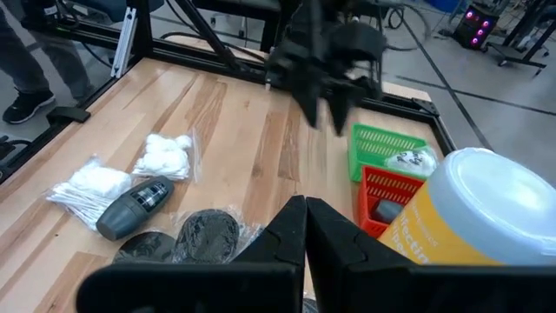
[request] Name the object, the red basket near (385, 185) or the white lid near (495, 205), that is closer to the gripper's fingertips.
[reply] The white lid
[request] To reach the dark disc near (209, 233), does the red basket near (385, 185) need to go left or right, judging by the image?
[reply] Left
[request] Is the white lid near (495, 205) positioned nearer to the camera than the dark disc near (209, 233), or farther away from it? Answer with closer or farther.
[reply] Closer
